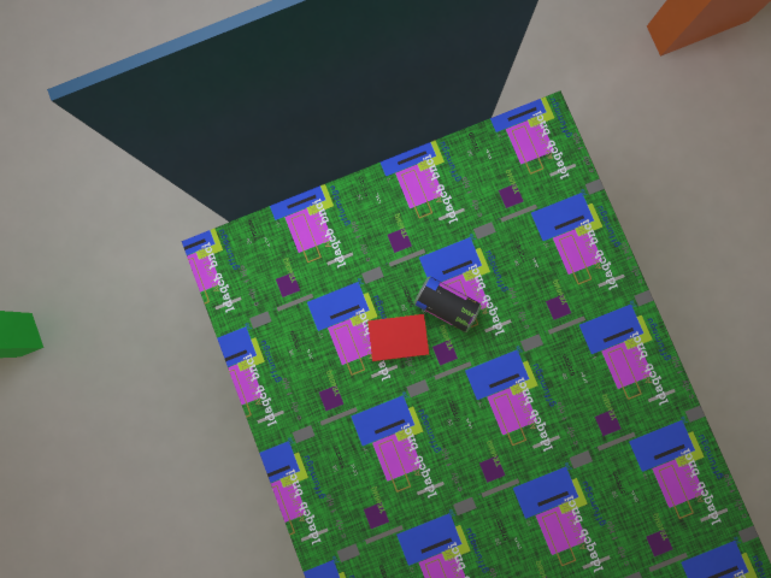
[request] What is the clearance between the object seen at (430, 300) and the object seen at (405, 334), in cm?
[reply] Around 0.9 cm
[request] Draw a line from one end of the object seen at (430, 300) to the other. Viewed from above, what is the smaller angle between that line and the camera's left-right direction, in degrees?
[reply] Around 29 deg
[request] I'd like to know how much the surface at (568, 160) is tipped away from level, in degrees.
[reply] Around 0 deg
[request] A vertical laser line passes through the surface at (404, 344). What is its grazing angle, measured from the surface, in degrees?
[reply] Around 90 deg
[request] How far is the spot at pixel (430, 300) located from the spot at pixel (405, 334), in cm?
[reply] Around 9.4 cm
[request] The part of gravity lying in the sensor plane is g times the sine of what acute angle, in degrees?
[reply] Around 5 deg
